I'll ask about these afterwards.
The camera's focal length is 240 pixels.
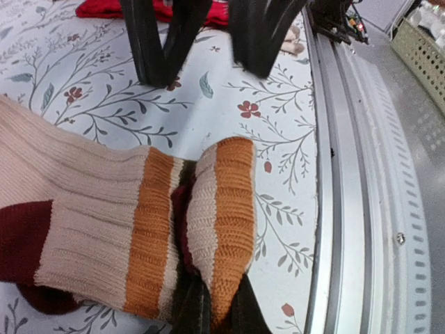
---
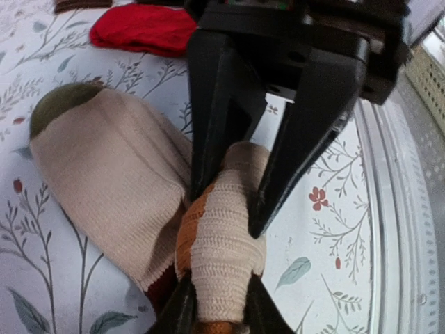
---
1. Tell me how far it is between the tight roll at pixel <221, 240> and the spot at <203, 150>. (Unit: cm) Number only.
3.7
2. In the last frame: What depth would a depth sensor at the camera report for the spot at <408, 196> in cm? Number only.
20.1
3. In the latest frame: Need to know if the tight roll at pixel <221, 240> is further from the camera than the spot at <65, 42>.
No
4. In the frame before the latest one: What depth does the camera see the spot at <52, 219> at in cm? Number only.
9.7
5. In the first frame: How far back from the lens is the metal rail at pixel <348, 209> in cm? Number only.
14.7
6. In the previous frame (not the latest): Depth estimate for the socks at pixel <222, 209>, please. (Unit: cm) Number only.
9.2
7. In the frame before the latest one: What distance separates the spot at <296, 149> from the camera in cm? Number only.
16.5
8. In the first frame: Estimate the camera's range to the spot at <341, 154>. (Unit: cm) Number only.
17.3
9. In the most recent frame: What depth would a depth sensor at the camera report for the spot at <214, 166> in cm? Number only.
10.5
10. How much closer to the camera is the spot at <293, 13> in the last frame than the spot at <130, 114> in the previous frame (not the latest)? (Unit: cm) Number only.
7.3
